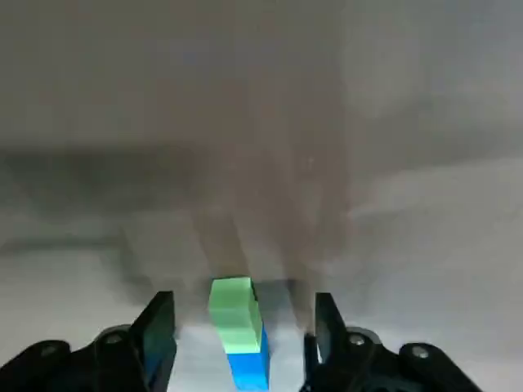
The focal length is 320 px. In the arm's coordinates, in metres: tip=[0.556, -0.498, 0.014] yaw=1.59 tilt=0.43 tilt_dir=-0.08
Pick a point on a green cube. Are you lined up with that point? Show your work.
Green cube: pixel (234, 315)
Where the gripper would land: (246, 303)
Gap right in the picture ≈ -0.005 m
Gap up in the picture ≈ 0.001 m
Picture right, in the arm's axes = (cos(yaw), sin(yaw)) = (cos(1.59), sin(1.59)) = (-0.019, 1.000)
Picture up, in the arm's axes = (-sin(yaw), cos(yaw)) = (-1.000, -0.019)
Move = gap right × picture right + gap up × picture up = -0.005 × (-0.019, 1.000) + 0.001 × (-1.000, -0.019) = (-0.001, -0.005) m
Target = tip + move = (0.556, -0.498) + (-0.001, -0.005) = (0.555, -0.503) m
Distance to move = √((-0.001)² + (-0.005)²) = 0.005 m
Lined up (within 0.02 m)? 0.005 < 0.02, so yes
